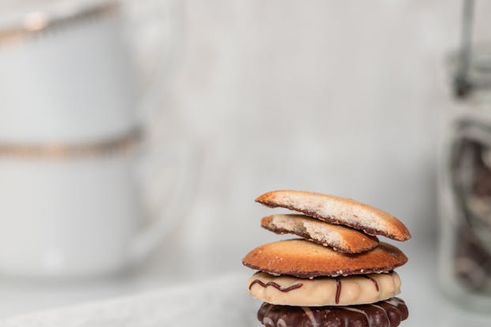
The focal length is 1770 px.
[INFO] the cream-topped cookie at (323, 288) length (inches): 2.1
